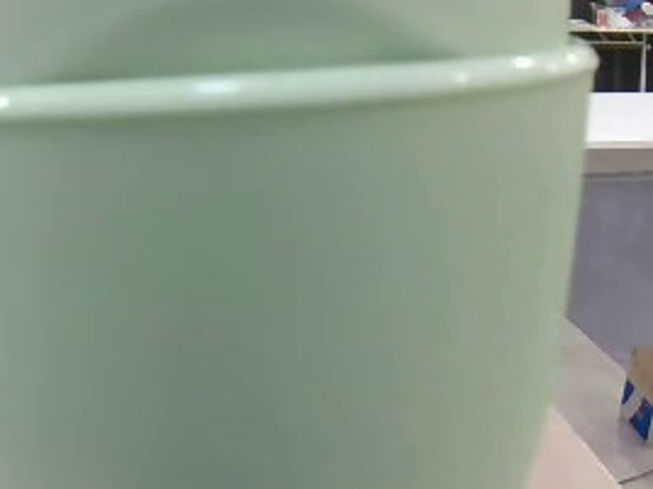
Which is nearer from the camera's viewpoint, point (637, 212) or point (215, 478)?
point (215, 478)

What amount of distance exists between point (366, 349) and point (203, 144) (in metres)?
0.022

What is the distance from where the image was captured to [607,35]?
5938mm

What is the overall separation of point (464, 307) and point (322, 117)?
22 mm

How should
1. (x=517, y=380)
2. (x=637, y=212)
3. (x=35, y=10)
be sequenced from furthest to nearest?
(x=637, y=212)
(x=517, y=380)
(x=35, y=10)

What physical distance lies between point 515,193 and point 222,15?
29mm

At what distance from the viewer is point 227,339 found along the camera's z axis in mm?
68

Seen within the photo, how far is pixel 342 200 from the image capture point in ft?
0.215

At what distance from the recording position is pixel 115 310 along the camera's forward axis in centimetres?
6.7

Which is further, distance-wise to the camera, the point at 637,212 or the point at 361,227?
the point at 637,212

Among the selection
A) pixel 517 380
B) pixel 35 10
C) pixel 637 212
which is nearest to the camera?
pixel 35 10

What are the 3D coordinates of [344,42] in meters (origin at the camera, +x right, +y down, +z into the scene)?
(0.002, -0.015, 0.065)

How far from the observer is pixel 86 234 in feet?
0.211

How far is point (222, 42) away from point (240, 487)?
37 millimetres

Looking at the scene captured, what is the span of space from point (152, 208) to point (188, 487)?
26 mm

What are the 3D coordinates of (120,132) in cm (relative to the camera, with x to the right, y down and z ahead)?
(-1.5, -0.8, 6.1)

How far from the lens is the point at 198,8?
62mm

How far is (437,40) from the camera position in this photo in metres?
0.067

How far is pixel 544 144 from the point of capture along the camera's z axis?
7.5 centimetres

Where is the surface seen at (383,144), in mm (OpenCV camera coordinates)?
(4, -7, 65)

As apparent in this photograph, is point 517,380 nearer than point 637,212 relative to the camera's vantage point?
Yes

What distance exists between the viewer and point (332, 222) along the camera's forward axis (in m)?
0.066
